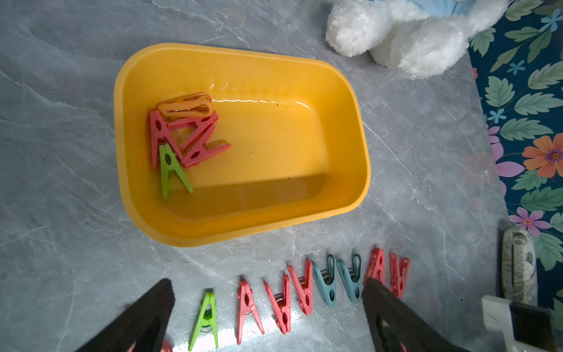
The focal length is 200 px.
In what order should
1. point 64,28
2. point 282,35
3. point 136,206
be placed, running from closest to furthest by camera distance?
1. point 136,206
2. point 64,28
3. point 282,35

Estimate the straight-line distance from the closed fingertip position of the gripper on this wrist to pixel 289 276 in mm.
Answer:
166

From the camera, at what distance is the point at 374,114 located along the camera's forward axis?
34.6cm

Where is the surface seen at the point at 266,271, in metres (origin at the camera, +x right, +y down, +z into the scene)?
(-0.007, 0.106, 0.236)

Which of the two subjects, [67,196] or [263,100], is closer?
[67,196]

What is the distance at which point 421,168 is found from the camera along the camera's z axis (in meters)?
0.367

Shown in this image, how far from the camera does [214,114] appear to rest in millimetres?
228

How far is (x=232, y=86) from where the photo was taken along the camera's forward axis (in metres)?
0.231

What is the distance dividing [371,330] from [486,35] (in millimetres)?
729

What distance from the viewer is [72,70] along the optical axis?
0.659ft

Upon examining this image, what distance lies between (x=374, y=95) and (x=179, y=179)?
346mm

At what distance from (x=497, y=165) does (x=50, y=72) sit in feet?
2.641

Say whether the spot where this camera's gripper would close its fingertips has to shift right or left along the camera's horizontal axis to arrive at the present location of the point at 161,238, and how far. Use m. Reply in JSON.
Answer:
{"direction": "left", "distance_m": 0.083}

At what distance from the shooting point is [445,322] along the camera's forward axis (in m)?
0.322

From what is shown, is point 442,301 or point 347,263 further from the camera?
point 442,301

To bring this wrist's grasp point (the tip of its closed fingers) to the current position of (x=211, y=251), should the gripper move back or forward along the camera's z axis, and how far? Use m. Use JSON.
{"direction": "forward", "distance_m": 0.123}

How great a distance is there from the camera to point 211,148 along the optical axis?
0.764 feet

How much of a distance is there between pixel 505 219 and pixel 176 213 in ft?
2.175

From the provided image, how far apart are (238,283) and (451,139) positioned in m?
0.498

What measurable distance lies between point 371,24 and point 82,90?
13.95 inches

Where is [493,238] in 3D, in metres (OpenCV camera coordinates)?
(0.460, 0.121, 0.409)

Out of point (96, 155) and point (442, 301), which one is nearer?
point (96, 155)

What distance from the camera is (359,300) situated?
25.9 centimetres

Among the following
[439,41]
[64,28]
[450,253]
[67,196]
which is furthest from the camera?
[450,253]

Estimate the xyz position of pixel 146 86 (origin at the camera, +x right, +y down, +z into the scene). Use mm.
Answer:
(-118, -79, 186)

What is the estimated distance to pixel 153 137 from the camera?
0.661 ft

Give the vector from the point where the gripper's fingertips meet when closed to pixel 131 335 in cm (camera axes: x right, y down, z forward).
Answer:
(-4.4, -0.5, -3.5)
